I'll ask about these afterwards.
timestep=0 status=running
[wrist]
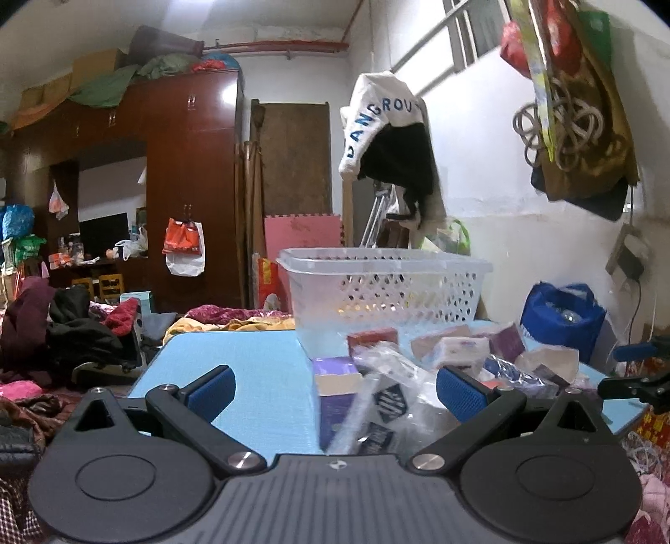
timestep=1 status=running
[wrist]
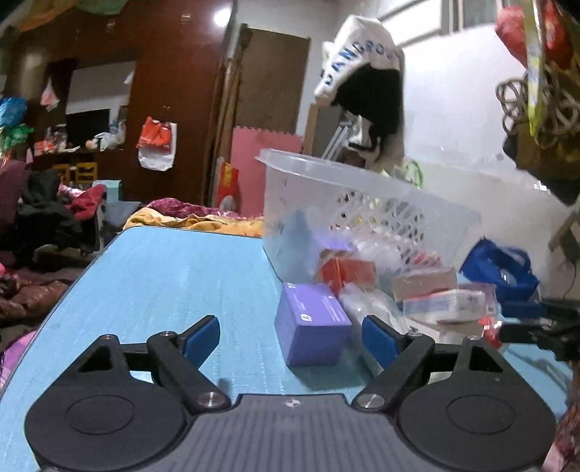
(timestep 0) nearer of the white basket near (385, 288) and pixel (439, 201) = the white basket near (385, 288)
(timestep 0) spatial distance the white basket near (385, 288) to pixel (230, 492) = 32.3 cm
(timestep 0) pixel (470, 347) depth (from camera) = 28.7 cm
